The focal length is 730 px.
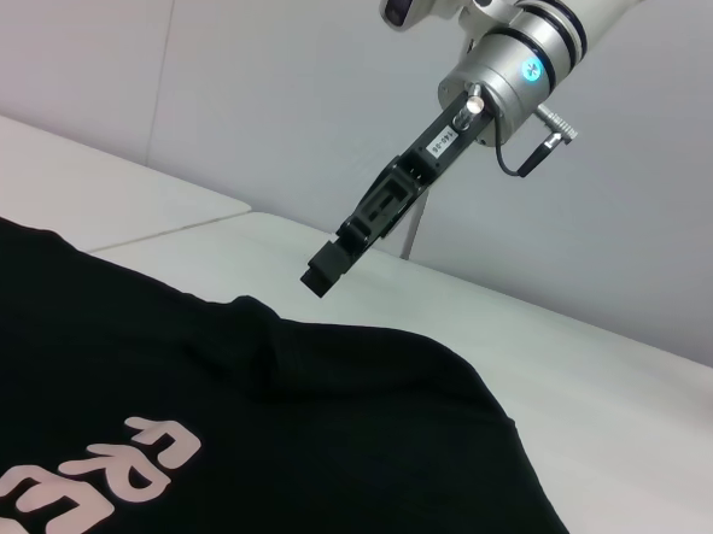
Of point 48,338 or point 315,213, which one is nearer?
point 48,338

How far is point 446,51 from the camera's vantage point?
847 mm

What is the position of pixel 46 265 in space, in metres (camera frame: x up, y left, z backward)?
(0.001, 0.244, -0.578)

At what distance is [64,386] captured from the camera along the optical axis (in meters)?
0.42

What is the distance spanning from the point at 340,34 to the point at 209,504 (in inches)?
25.77

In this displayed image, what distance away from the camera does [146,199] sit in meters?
0.84

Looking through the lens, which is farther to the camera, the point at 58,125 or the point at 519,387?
the point at 58,125

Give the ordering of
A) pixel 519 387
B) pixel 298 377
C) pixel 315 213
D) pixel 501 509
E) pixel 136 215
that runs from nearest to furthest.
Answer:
pixel 501 509
pixel 298 377
pixel 519 387
pixel 136 215
pixel 315 213

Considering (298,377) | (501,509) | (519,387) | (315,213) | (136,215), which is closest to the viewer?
(501,509)

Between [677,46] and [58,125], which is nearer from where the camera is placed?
[677,46]

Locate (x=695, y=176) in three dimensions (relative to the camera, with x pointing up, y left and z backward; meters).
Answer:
(0.096, -0.361, -0.799)

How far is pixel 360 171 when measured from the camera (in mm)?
906

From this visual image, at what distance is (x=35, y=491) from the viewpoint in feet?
1.08

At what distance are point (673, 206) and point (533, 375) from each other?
0.983ft

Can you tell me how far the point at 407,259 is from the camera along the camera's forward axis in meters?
0.91

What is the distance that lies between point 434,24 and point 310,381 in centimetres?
50.9

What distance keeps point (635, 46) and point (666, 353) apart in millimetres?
331

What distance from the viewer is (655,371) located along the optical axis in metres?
0.74

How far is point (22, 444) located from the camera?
1.185 ft

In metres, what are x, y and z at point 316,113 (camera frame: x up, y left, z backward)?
(0.189, 0.049, -0.908)

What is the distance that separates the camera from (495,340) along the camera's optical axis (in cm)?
70.5

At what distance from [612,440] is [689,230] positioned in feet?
1.15

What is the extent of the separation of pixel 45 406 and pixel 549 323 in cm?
55.5
